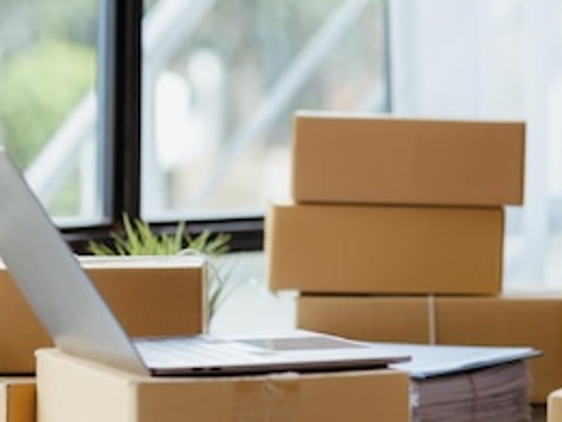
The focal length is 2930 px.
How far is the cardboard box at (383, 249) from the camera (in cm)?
318.5
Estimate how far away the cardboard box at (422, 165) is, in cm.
318.5
